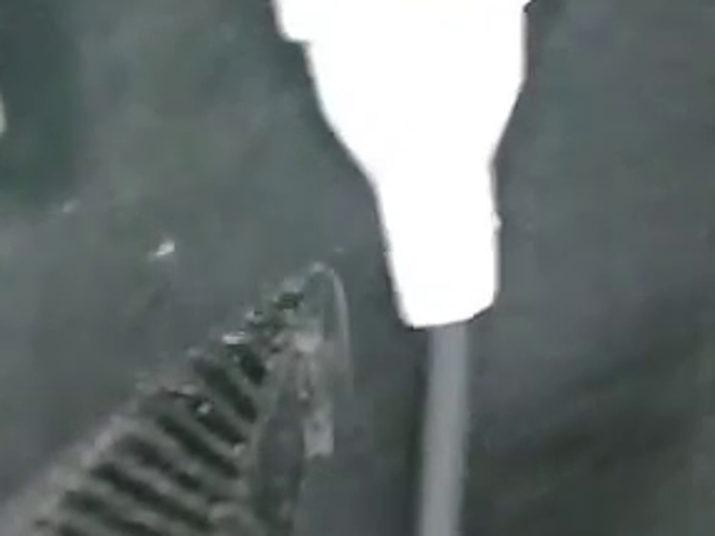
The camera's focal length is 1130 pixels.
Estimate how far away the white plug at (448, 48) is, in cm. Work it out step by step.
Real span ≈ 2.3 cm
Edges: (323, 102), (525, 17)
Span in pixels = √((525 - 323)² + (102 - 17)²) = 219 px
Distance from the camera = focal length · real span / span in pixels = 1130 · 2.3 / 219 = 11.9 cm
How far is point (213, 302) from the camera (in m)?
0.129
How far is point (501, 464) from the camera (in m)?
0.142
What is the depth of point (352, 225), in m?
0.128
